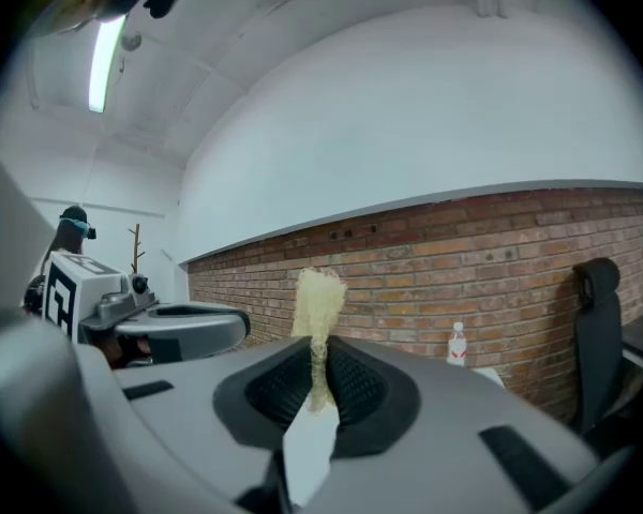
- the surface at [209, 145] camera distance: 1510 millimeters
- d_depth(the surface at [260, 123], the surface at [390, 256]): 312 millimeters
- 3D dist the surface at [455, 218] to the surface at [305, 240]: 704 millimeters
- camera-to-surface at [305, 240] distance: 868 millimeters
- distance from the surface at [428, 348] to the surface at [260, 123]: 1682 millimeters
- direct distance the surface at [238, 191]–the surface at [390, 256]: 1045 millimeters
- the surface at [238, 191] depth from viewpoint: 1005 millimeters
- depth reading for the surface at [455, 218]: 515 millimeters
